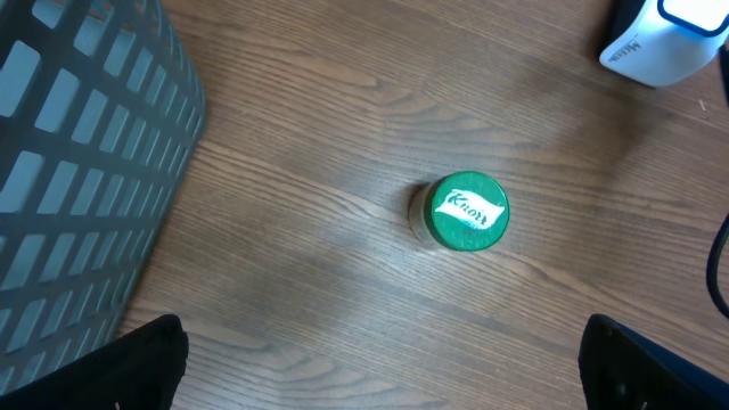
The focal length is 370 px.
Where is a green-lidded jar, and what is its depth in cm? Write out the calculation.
Pixel: (459, 214)
Edge pixels: (459, 172), (459, 251)
Apparent size = 251 - 172 = 79 px
Real size ≈ 6.3 cm
Depth = focal length · real size / apparent size = 370 · 6.3 / 79 = 29.5 cm
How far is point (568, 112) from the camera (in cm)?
40.2
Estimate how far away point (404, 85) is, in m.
0.387
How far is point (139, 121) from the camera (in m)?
0.220
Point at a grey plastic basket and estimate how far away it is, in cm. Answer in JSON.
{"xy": [103, 97], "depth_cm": 17.9}
